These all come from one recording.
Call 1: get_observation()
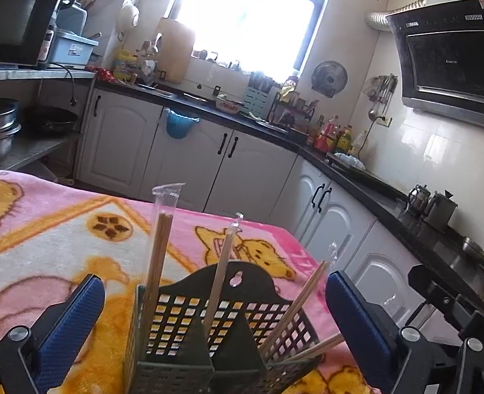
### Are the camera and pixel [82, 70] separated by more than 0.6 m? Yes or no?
yes

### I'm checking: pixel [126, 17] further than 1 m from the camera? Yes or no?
yes

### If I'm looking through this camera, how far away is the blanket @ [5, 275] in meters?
0.25 m

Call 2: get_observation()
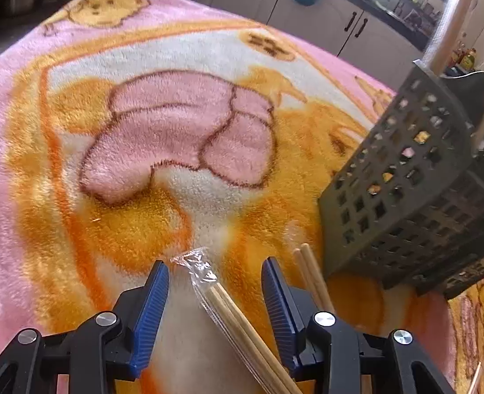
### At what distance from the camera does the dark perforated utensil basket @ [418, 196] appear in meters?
0.11 m

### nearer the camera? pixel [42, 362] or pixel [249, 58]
pixel [42, 362]

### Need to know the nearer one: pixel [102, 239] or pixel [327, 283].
pixel [102, 239]

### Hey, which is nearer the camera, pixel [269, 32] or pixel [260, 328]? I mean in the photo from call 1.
pixel [260, 328]

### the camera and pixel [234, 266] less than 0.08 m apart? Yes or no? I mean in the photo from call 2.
no

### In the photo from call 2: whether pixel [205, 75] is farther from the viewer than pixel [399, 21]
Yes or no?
no

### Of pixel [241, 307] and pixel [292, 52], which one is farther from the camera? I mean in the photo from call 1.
pixel [292, 52]

